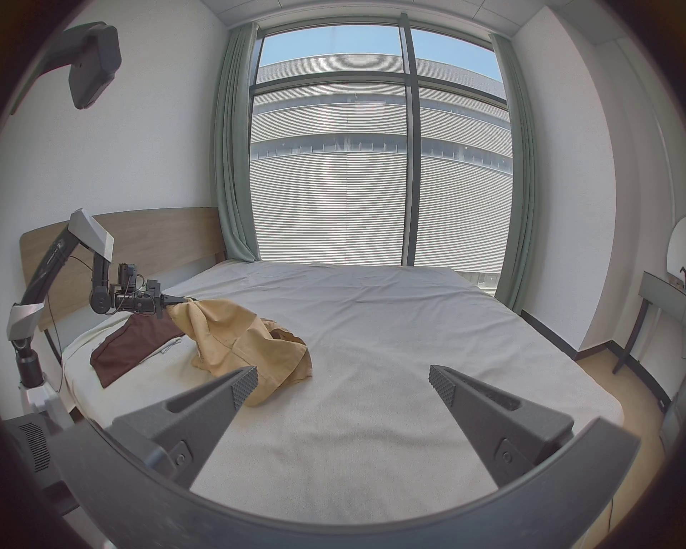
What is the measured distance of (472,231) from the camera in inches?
52.89

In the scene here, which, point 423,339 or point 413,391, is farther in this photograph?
point 423,339

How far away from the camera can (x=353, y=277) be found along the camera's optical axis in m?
1.155

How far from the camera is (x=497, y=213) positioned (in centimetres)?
126.5

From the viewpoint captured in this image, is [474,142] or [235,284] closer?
[235,284]

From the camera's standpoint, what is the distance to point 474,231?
4.397 feet

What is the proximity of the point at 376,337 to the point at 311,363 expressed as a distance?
23.3cm

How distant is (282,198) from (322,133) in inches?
25.77

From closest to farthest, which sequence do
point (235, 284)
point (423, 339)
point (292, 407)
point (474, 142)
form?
point (292, 407) → point (423, 339) → point (235, 284) → point (474, 142)

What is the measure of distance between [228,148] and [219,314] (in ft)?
4.838

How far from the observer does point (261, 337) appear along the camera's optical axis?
0.381 meters

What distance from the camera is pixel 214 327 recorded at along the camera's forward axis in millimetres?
435

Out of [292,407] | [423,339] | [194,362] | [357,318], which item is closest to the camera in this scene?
[292,407]

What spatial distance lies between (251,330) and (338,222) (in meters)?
1.271

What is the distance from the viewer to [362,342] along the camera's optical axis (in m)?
0.540

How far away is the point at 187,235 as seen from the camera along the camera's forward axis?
1.078 meters

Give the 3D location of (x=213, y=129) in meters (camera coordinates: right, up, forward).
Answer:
(-1.133, 1.282, 1.157)

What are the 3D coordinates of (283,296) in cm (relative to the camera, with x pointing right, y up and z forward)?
(-28.0, -10.4, 85.8)

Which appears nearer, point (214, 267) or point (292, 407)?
point (292, 407)

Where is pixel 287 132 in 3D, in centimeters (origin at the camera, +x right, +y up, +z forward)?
(-46.8, 121.5, 130.9)

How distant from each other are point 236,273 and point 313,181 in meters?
0.940

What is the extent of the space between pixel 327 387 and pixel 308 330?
0.241 m

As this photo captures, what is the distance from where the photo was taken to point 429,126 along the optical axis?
1160mm
